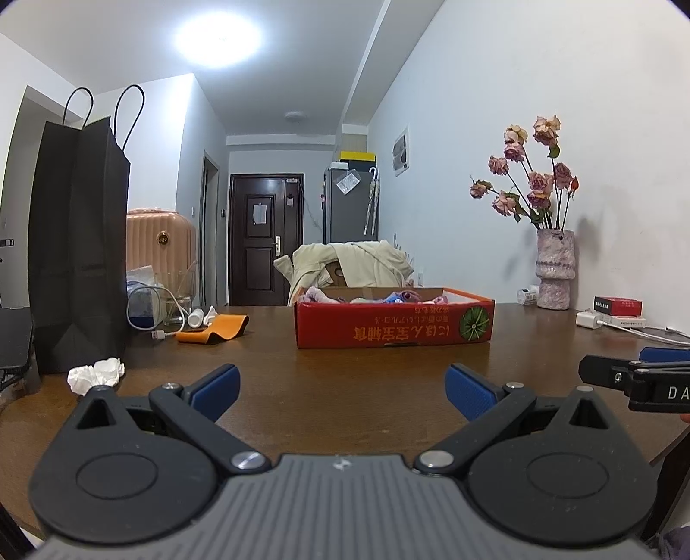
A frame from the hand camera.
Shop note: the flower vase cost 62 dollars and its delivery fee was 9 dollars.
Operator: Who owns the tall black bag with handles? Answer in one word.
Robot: Unknown
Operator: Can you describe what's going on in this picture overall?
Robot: A gripper with blue pads reaches toward a brown tabletop inside a home. An open box of soft items sits on the table, with a black bag on one side and a vase of flowers on the other. A dark door is visible at the far end of the room.
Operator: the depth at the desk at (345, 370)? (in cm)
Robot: 39.2 centimetres.
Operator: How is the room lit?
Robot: Brightly, by a ceiling light
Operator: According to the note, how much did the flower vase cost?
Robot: The flower vase cost 62 dollars.
